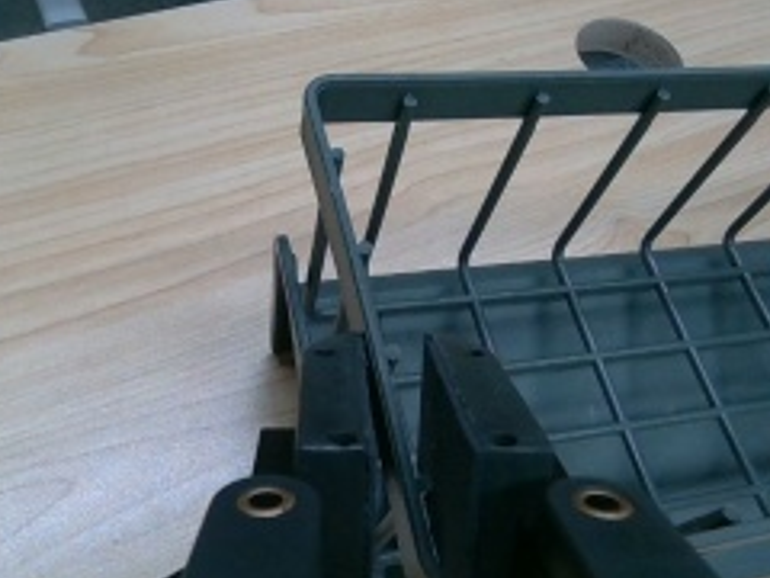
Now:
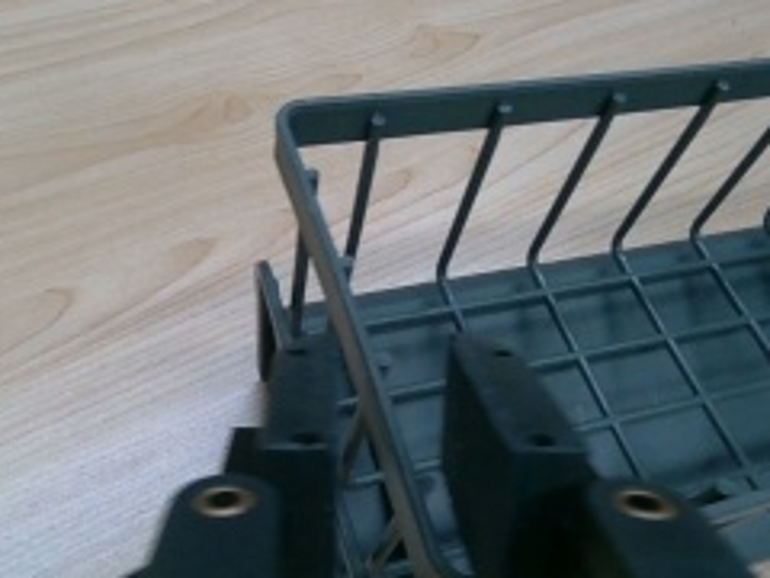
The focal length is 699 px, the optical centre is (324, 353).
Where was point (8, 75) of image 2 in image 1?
[120, 304]
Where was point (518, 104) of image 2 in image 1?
moved
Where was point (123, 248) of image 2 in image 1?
out of view
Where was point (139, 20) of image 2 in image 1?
[278, 212]
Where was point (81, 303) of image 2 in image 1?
out of view
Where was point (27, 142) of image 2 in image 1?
[151, 418]
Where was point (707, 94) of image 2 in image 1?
moved
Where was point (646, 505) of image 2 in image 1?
on the gripper
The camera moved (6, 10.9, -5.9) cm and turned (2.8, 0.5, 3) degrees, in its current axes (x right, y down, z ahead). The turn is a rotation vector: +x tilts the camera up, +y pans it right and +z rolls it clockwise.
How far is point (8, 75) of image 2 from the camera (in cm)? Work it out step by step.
Same point in image 1: (120, 304)
Lens distortion: small
Without the rotation = (120, 304) rotated by (-2.8, -0.5, -3) degrees = (112, 349)
Parallax in y = 349 - 75 = 274 px
Pixels from centre = 349 - 353 = -4 px
Depth = (focal length * move down - pixels from centre * move ahead) / parallax = (699 * 10.9 - (-4) * (-5.9)) / 274 = (7619.1 - 23.6) / 274 = 7595.5 / 274 = 27.7 cm
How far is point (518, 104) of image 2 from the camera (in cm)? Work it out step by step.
Same point in image 1: it moved, so can't triangulate
Estimated depth: about 15.0 cm
